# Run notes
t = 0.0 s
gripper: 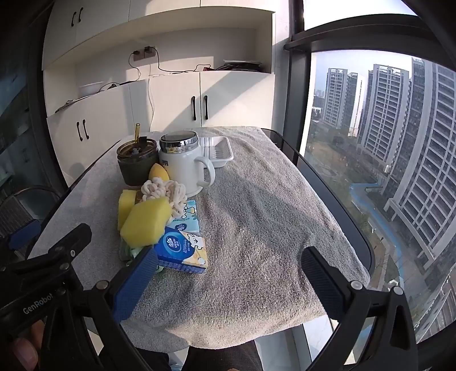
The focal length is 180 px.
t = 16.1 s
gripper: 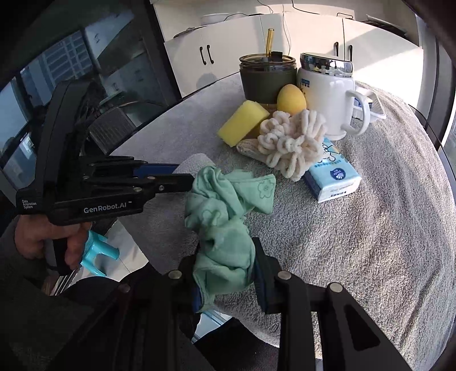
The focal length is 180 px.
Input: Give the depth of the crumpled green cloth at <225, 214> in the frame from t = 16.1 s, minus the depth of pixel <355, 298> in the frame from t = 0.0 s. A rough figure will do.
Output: 43 mm
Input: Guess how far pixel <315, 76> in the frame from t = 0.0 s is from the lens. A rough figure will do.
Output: 659 mm
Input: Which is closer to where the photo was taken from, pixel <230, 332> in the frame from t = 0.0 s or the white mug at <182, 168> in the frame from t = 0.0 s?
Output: Pixel <230, 332> in the frame from t = 0.0 s
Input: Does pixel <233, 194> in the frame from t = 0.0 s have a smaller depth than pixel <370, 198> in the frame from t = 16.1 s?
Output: No
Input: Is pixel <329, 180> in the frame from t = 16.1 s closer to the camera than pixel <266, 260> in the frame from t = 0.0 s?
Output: Yes
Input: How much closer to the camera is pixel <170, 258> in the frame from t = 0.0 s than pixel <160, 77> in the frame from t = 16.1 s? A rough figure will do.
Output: 846 mm
